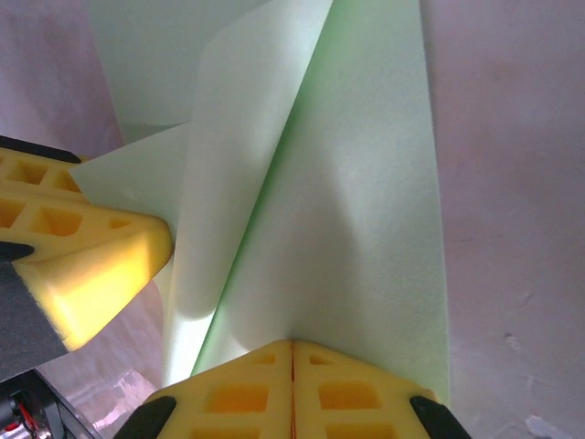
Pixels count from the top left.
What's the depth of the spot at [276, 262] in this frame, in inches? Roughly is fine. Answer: Roughly 3 inches.
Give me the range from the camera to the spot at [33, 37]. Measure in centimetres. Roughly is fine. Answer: 14 centimetres or so.
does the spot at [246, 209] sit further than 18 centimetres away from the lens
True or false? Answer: False.
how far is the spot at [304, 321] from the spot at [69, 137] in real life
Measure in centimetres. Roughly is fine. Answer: My estimate is 13 centimetres.
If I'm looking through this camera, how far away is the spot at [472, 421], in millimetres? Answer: The spot at [472, 421] sits about 68 millimetres away.
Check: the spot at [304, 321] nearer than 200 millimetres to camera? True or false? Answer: True.
